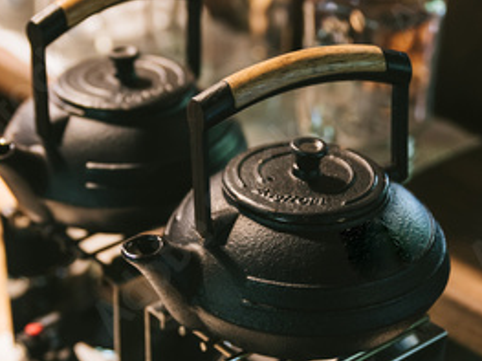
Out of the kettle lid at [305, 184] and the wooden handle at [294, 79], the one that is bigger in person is the wooden handle.
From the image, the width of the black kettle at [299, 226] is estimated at 0.182 m.
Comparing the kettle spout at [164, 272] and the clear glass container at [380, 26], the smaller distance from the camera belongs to the kettle spout.
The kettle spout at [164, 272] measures 0.029 m across.
